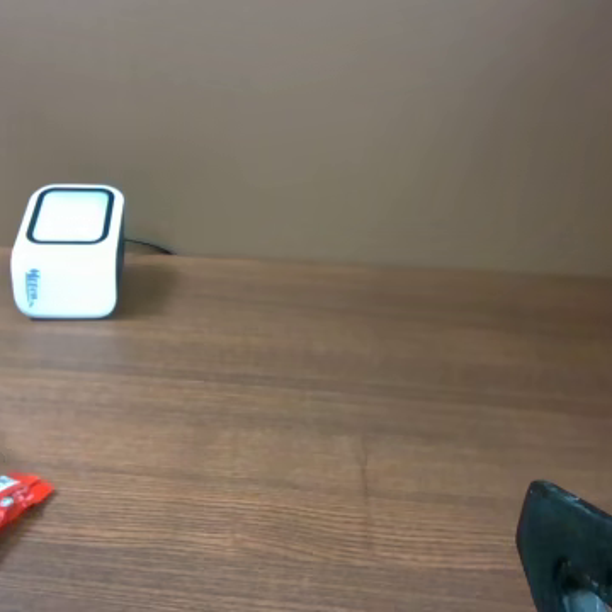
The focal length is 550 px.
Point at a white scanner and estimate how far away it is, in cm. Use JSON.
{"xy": [67, 249], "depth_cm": 47.6}
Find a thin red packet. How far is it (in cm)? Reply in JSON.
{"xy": [17, 492], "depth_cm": 30.5}
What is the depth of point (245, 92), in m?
0.551
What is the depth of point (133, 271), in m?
0.586
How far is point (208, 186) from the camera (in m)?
0.598
